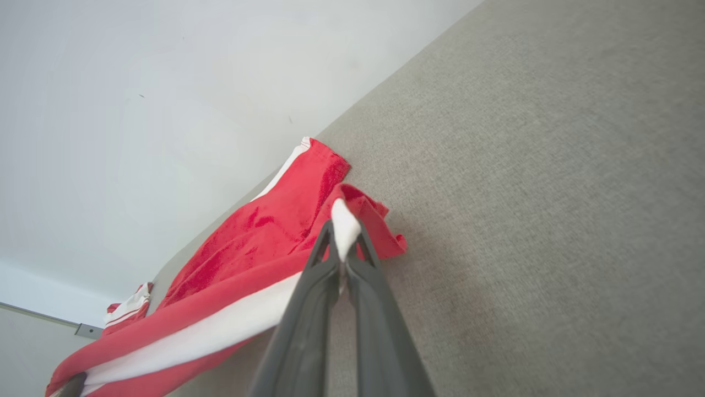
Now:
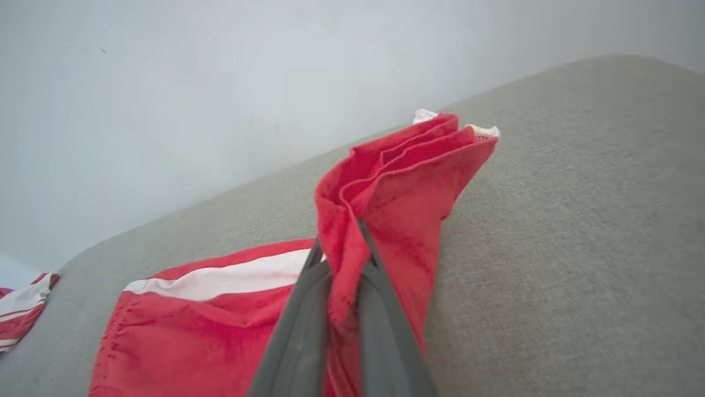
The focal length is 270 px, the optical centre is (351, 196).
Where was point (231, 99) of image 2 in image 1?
[247, 105]
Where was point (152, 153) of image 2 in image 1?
[198, 170]
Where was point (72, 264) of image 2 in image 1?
[161, 274]
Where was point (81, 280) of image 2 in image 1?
[172, 276]
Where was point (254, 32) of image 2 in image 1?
[250, 43]
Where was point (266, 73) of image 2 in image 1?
[269, 73]
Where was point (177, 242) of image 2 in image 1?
hidden
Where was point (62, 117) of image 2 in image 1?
[123, 160]
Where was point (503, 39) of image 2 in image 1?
out of view
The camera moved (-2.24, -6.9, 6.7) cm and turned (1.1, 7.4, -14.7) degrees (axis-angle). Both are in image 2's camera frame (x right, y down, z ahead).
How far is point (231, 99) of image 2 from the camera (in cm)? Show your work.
Match in image 1: (247, 105)
Lens distortion: small
Without the rotation = (247, 105) rotated by (-1.1, -7.4, 14.7) degrees = (234, 77)
Disparity in y = 77 - 99 = -22 px
Pixels from centre = 77 - 196 = -119 px
Depth = (focal length * move down - pixels from centre * move ahead) / disparity = (270 * (-6.9) - (-119) * 6.7) / (-22) = (-1863 - (-797.3)) / (-22) = -1065.7 / (-22) = 48.4 cm
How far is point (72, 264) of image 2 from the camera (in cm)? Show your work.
Match in image 1: (161, 274)
Lens distortion: too large to triangulate
Depth by eye ~ 49.4 cm
